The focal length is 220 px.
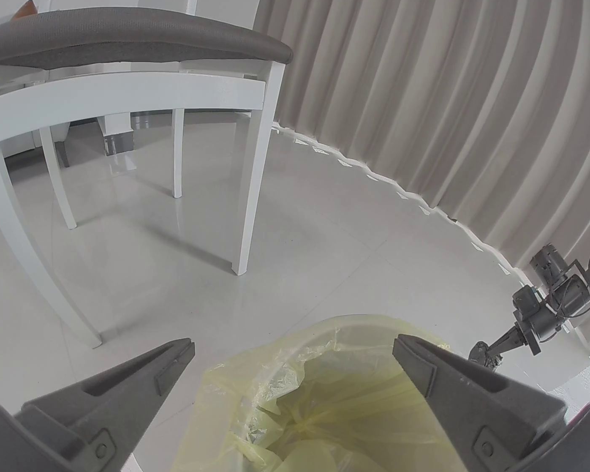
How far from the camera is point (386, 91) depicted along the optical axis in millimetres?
1100

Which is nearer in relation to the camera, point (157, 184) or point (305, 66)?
point (157, 184)

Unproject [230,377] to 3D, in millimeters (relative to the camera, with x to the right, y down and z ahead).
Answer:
(-46, 103, 138)

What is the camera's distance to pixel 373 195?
3.551 feet

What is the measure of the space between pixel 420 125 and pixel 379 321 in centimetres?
128.7

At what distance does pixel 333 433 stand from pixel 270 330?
0.722 ft

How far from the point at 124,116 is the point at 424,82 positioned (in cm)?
151.2

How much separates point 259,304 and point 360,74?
147.9 centimetres

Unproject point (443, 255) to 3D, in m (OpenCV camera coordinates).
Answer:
(0.623, 0.082, 0.814)

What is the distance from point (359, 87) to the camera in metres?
1.209

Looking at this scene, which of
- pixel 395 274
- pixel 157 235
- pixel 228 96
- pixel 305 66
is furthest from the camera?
pixel 305 66

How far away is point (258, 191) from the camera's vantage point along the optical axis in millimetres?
375

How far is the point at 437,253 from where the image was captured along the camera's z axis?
2.665 ft

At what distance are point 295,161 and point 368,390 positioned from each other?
1.119m

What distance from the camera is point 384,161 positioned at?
124.0 cm

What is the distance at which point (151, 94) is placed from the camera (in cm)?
16.7

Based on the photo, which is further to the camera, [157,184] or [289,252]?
[157,184]

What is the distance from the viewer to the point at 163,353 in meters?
0.073

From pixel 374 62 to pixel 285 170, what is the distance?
0.883 meters

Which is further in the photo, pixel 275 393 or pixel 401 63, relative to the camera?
pixel 401 63

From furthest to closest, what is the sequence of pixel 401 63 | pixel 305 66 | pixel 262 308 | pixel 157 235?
1. pixel 305 66
2. pixel 401 63
3. pixel 157 235
4. pixel 262 308

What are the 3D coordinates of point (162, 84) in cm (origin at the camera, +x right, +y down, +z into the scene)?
(-13.2, -15.3, 16.9)

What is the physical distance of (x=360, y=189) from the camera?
1096 millimetres
